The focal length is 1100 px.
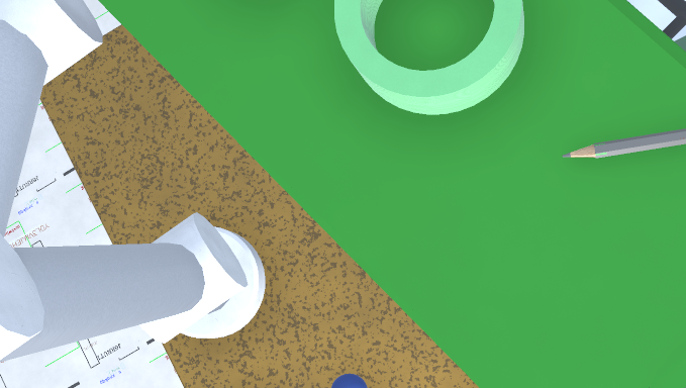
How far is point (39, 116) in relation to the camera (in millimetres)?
2029

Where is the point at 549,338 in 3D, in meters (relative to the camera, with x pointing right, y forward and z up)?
(0.117, 0.623, -0.083)

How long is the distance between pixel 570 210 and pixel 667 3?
0.533ft

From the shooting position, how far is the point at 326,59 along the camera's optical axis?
2.200ft

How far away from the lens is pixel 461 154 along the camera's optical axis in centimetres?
64.7

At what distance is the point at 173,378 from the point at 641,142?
141.9 cm

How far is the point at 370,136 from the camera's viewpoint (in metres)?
0.659

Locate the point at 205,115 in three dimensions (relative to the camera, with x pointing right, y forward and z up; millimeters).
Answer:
(-157, 1258, 90)

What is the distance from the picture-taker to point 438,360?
1.170 meters

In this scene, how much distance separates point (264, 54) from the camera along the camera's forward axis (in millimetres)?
679

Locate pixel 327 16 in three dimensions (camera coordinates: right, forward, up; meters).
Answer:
(-0.009, 0.674, 0.109)

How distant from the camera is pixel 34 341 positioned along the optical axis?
0.692 meters

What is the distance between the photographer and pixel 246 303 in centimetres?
118.3

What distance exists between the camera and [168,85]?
4.172ft
